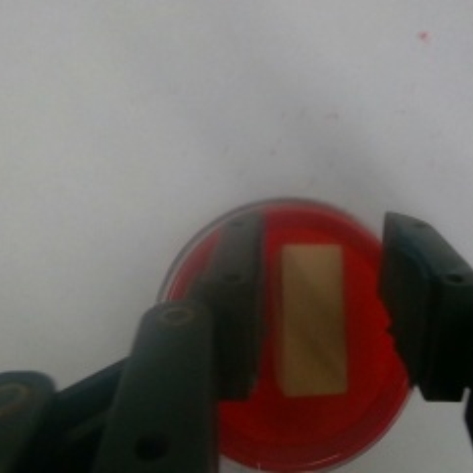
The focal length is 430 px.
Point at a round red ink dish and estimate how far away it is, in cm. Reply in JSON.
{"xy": [284, 434], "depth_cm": 12.2}
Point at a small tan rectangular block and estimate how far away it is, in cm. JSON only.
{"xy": [312, 357], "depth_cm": 12.3}
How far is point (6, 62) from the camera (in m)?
0.134
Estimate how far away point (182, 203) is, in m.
0.138
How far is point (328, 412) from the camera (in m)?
0.124
